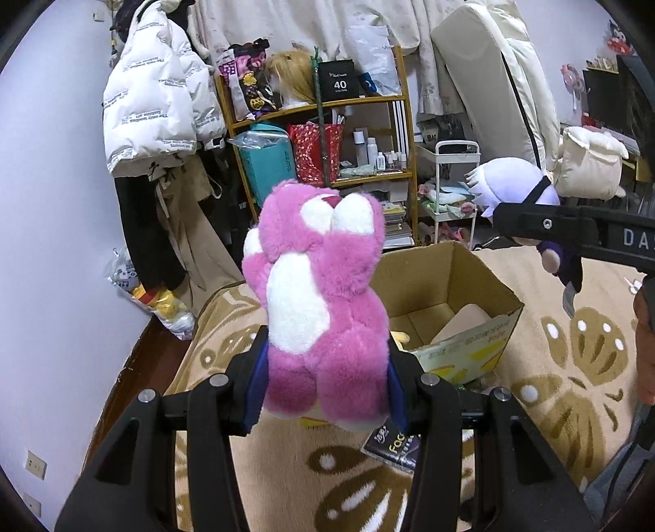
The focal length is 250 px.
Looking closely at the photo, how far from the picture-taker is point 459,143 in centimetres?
72.2

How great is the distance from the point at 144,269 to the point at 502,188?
3.299ft

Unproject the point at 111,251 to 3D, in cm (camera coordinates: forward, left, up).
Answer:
(76.6, 87.4, 6.4)

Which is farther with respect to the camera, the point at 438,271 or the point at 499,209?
the point at 438,271

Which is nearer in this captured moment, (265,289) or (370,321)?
(370,321)

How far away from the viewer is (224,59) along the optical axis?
62.8 cm

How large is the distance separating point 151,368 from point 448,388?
4.063 ft

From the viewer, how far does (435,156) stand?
0.759 metres

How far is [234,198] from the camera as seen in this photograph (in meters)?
1.034

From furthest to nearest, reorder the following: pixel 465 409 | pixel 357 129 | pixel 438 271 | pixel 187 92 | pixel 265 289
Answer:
pixel 357 129 > pixel 187 92 > pixel 438 271 > pixel 265 289 > pixel 465 409

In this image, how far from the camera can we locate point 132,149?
437mm

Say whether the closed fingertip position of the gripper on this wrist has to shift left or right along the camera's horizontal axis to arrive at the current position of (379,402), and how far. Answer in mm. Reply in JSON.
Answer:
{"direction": "right", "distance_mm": 21}

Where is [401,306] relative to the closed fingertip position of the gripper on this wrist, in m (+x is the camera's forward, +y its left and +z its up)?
(0.217, -0.111, -0.022)

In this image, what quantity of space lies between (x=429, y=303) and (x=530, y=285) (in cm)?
21.8

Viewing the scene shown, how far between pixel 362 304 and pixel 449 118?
3.051 ft

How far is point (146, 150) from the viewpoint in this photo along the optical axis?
1.514ft

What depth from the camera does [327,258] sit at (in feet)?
0.313

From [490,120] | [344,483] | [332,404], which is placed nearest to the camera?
[332,404]

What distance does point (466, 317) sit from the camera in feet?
0.792

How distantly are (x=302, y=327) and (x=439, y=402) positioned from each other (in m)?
0.058

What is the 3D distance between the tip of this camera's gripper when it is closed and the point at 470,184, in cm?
13.1

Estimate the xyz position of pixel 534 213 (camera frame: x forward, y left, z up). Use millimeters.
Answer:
(94, -109, 28)

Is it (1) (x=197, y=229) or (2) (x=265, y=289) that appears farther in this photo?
(1) (x=197, y=229)

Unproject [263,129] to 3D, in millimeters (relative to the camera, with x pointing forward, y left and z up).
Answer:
(808, 224, 501)

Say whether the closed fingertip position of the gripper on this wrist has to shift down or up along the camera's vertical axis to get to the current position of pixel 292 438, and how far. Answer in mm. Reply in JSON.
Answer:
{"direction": "down", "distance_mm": 159}

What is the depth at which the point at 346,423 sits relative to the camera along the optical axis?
0.273 feet

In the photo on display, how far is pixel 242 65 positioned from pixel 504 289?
96.2 centimetres
